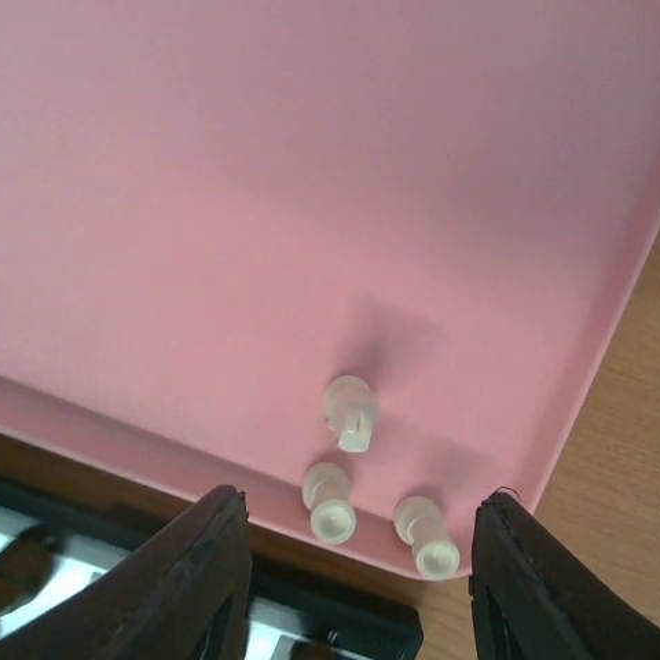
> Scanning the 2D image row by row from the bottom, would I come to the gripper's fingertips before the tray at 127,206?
yes
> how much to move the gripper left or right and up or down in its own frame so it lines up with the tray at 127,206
77 mm to the left, 33 mm up
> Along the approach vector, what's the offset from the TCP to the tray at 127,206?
97 mm
